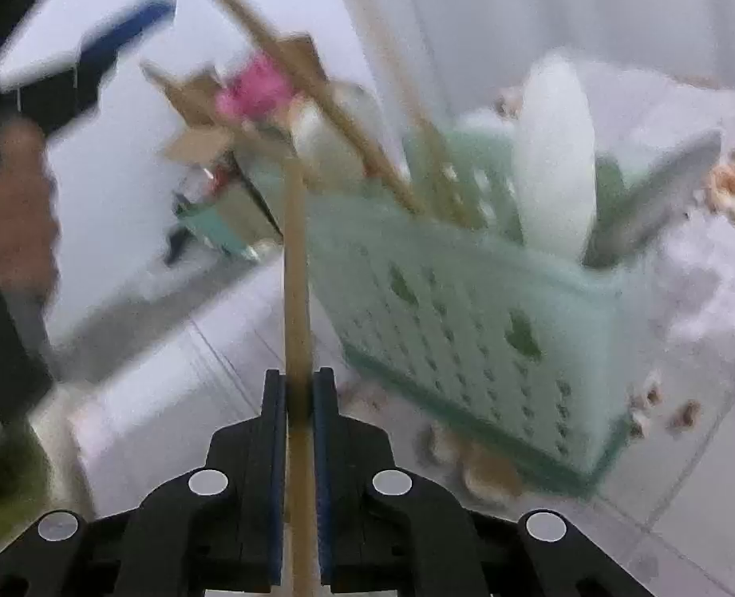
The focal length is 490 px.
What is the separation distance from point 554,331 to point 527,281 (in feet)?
0.081

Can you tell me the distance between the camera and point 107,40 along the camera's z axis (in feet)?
0.526

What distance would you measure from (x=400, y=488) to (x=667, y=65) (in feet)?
3.568

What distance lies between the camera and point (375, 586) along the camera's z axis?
0.070m

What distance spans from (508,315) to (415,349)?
91mm

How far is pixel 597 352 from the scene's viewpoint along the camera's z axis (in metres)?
0.167

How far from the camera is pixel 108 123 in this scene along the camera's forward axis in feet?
4.190

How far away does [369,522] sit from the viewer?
77 millimetres

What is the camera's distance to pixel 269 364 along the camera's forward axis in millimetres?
389

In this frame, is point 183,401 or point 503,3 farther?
point 503,3

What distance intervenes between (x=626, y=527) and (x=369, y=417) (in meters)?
0.187

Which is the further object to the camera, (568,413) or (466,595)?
(568,413)

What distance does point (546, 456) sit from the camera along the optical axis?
24.0 cm

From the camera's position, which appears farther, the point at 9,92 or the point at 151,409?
the point at 151,409

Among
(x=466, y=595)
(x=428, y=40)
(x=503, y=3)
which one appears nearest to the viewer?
(x=466, y=595)

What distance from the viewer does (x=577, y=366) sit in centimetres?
17.9

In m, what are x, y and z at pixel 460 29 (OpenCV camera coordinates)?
(0.267, -0.700, 1.146)

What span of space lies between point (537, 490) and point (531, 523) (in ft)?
0.686

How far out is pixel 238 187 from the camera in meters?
1.251

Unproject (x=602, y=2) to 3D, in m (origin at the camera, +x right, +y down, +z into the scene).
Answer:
(0.524, -0.608, 0.819)

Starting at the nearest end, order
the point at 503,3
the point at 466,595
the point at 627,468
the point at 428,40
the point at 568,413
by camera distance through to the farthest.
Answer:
the point at 466,595, the point at 568,413, the point at 627,468, the point at 503,3, the point at 428,40

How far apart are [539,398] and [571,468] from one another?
0.184 ft

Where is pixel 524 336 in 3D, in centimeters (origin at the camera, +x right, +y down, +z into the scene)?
(6.3, 1.6, 19.0)
